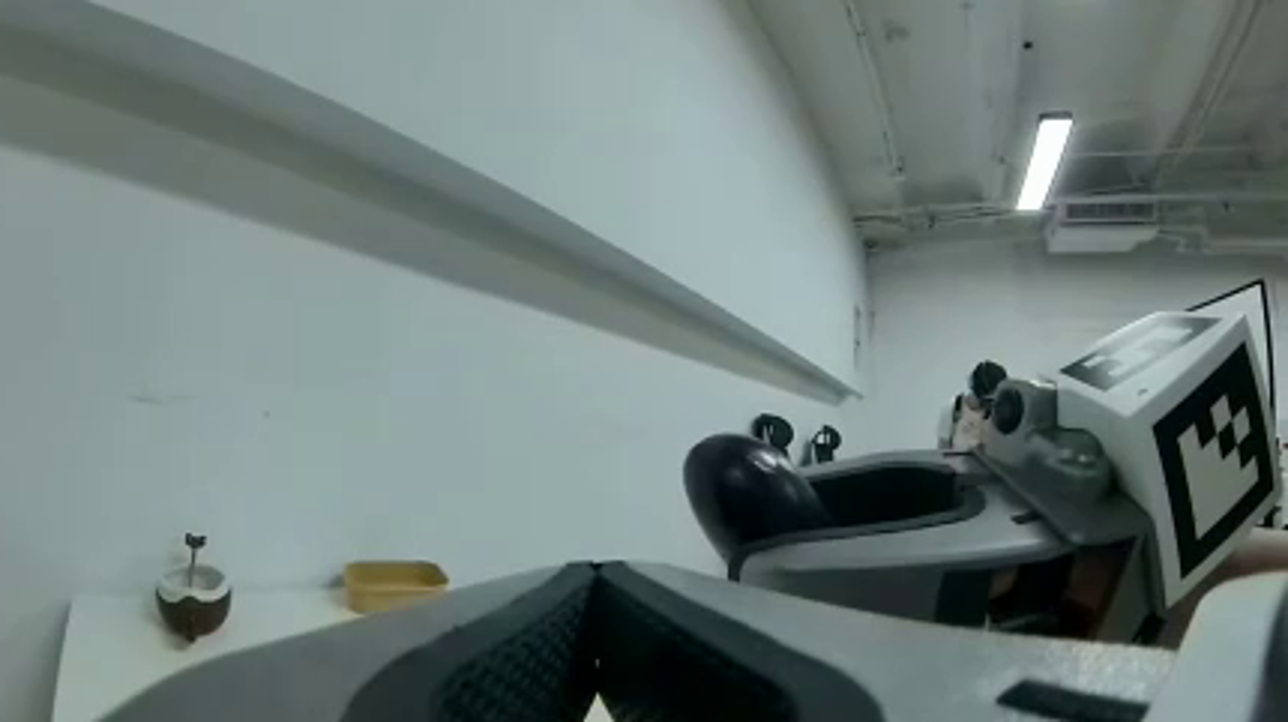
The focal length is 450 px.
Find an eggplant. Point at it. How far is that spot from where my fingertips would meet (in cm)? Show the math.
Where the fingertips would meet: at (618, 548), depth ≈ 11.0 cm
Eggplant: at (750, 480), depth ≈ 14.2 cm
Forward = object depth - fingertip depth = 14.2 - 11.0 = 3.2 cm
Right of the fingertips ≈ 4.6 cm
Down from the fingertips ≈ -0.7 cm
Total distance = √(forward² + right² + down²) = √(3.2² + 4.6² + (-0.7)²) = 5.6 cm
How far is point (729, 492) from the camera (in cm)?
14.4
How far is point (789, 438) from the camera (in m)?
2.181
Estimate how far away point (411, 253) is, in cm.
81.0
